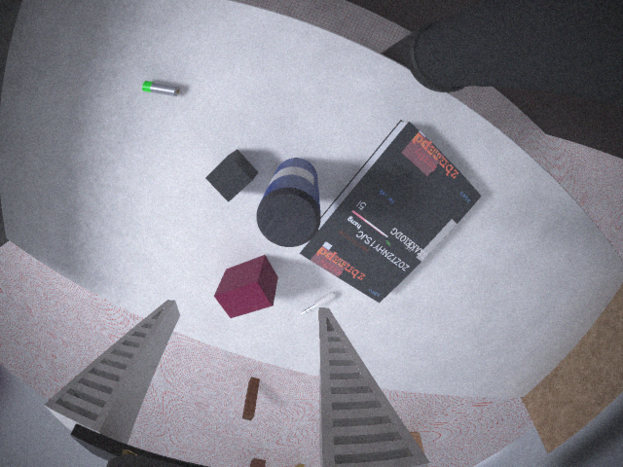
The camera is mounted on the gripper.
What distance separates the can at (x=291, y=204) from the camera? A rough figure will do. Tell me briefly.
Approximately 22 cm.
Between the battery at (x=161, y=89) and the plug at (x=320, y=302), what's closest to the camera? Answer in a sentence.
The battery is nearer the lens.
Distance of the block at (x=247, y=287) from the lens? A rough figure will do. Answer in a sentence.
It's about 34 cm away.
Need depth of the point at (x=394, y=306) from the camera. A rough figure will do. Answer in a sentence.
The point at (x=394, y=306) sits about 44 cm away.
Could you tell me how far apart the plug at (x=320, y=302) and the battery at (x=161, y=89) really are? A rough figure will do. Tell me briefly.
Estimated: 37 cm.
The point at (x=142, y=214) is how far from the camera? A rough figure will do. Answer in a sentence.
That's 37 cm.
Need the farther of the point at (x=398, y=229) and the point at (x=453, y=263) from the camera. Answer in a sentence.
My answer is the point at (x=453, y=263).
